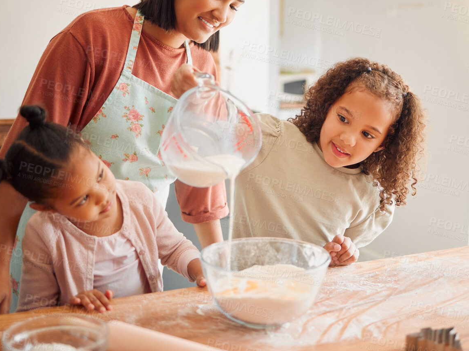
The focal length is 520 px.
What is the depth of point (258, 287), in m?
0.890
